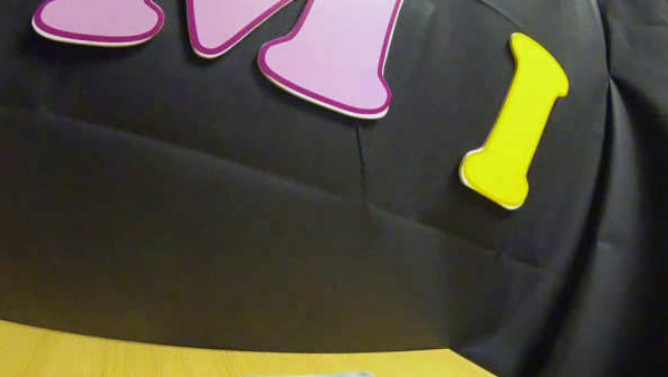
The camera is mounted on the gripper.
Operator: Depth to the surface at (418, 176), please.
1) 19.9 centimetres
2) 39.9 centimetres
Robot: 2)
Operator: Depth-wise, which is further back, the surface at (250, 188) or the surface at (487, 28)?
1) the surface at (487, 28)
2) the surface at (250, 188)
Robot: 1)
Operator: Compared with the surface at (123, 153), is the surface at (326, 348) closer to the camera?
1) Yes
2) No
Robot: 2)
Operator: So is the surface at (523, 107) further from the camera than 30 centimetres, would you say?
1) Yes
2) No
Robot: 1)
Operator: depth from camera for the surface at (15, 375)
1) 9.0 centimetres
2) 16.9 centimetres
3) 2.6 centimetres
4) 4.8 centimetres
Robot: 2)
